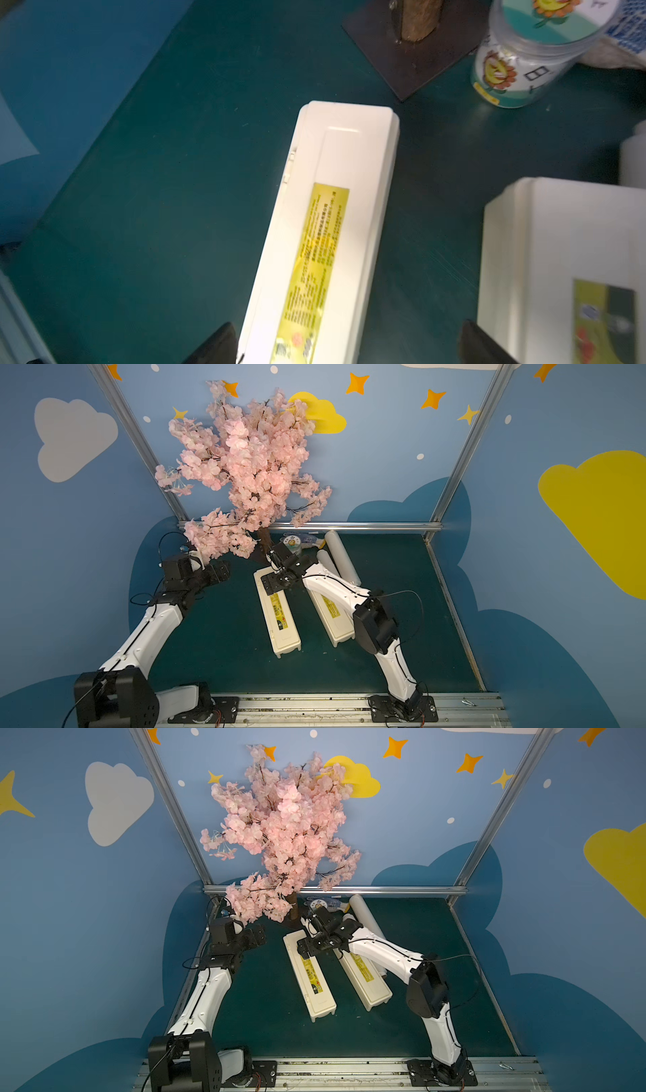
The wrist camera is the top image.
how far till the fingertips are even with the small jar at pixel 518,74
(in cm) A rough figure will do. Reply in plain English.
The remaining forward travel before the fingers are even with the small jar at pixel 518,74 is 18 cm.
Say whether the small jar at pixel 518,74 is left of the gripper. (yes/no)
No.
